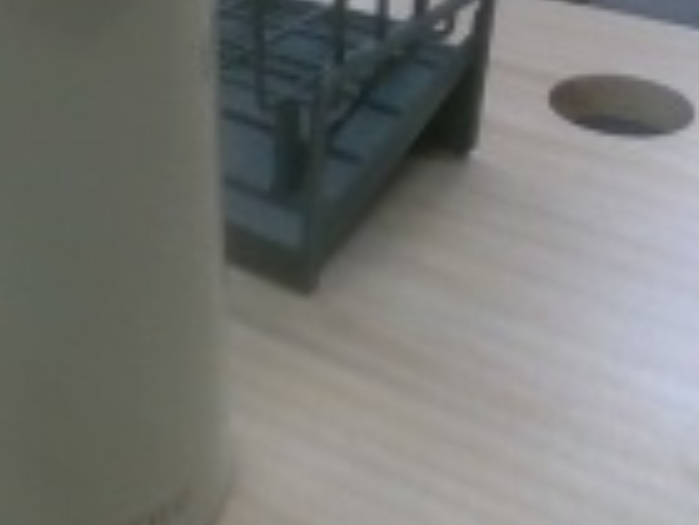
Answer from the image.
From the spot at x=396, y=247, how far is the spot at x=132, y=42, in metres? 0.170 metres
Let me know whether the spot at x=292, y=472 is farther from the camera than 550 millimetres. no
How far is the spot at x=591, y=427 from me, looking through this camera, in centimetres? 25.8 centimetres
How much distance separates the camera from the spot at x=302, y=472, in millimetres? 242 millimetres
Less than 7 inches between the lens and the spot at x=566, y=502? no
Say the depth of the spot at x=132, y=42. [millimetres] 153 millimetres
